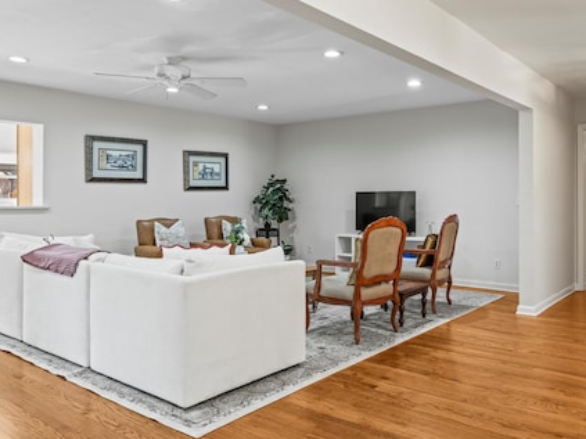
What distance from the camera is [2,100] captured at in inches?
227

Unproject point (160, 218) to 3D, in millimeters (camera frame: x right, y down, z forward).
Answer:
(-1885, -28, 7296)

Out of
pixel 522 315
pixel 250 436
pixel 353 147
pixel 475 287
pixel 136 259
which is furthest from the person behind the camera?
pixel 353 147

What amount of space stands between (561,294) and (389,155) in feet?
10.1

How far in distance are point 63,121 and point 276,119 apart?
3342mm

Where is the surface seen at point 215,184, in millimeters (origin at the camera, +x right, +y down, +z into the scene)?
(-1227, -560, 8081)

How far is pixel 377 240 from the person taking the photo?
422 cm

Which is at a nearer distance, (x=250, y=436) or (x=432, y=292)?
(x=250, y=436)

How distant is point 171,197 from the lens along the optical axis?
24.5 feet

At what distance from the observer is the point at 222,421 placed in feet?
9.06

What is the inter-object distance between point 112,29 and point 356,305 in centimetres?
292

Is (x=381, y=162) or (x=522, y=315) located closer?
(x=522, y=315)

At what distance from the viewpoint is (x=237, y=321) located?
315 cm

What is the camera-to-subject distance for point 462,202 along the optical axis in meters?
6.87

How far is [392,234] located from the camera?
435 cm

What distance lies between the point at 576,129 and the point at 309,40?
4.16m

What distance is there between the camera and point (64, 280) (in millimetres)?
3752

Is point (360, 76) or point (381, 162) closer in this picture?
point (360, 76)

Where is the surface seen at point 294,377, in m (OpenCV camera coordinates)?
(0.01, 1.05, 3.41)

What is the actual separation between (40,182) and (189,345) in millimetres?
4173

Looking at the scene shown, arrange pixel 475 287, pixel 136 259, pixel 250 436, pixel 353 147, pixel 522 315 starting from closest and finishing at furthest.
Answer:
pixel 250 436 → pixel 136 259 → pixel 522 315 → pixel 475 287 → pixel 353 147

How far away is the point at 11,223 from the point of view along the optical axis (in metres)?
5.86

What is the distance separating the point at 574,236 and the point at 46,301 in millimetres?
5983
